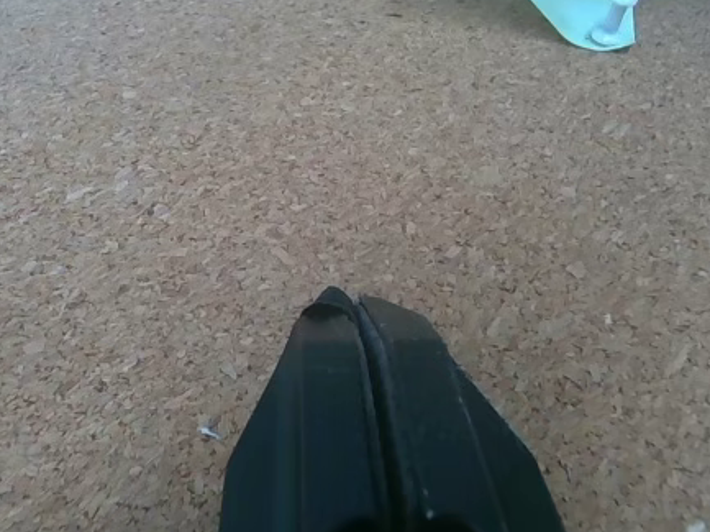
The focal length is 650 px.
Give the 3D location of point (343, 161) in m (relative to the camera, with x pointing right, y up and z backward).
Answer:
(-0.003, 0.022, -0.138)

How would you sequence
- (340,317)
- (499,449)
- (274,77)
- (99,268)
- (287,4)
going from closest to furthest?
(499,449) < (340,317) < (99,268) < (274,77) < (287,4)

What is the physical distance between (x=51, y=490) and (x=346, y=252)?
6.3 cm

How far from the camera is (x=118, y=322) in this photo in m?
0.106

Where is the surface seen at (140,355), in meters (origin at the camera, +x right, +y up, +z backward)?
(-0.035, -0.015, -0.102)

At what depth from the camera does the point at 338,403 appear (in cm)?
7.2

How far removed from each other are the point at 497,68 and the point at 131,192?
9.7cm

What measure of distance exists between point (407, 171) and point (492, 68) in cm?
4.8

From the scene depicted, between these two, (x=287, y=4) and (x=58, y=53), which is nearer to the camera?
(x=58, y=53)

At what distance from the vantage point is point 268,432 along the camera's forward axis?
0.239 feet

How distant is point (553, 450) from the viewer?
0.316ft

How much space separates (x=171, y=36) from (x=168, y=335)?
3.97 inches

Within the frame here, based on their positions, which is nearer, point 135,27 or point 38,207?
point 38,207

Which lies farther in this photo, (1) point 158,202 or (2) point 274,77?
(2) point 274,77

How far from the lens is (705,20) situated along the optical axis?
0.187m

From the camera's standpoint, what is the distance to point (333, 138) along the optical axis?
0.470 ft

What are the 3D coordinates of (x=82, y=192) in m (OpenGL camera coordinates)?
(-0.056, 0.015, -0.127)

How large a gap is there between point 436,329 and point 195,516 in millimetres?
49

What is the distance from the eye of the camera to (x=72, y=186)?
5.06 inches

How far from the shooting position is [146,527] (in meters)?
0.084

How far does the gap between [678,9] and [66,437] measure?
0.196 m

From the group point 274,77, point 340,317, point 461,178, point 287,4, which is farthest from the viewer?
point 287,4

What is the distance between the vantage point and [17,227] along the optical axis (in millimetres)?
120
